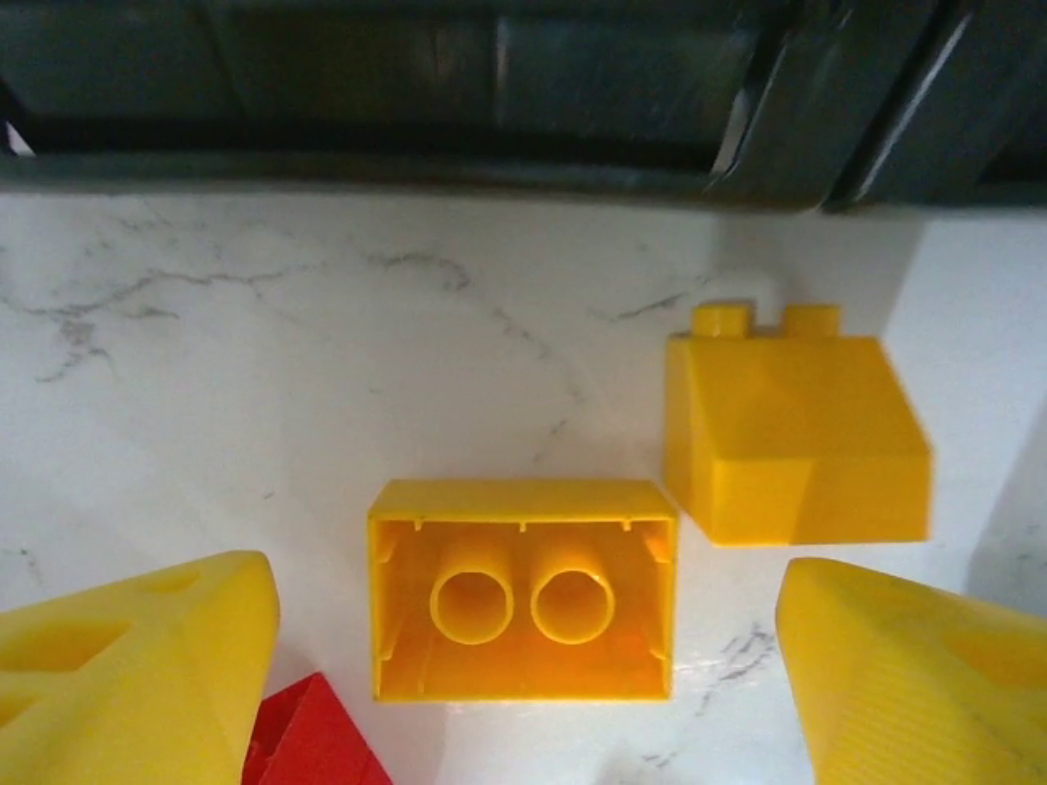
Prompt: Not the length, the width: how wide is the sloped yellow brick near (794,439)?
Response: 3.9 centimetres

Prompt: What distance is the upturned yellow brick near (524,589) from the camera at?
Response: 10.5 centimetres

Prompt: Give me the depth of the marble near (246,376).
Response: 11.7 centimetres

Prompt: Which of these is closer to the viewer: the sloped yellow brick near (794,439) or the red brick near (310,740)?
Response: the sloped yellow brick

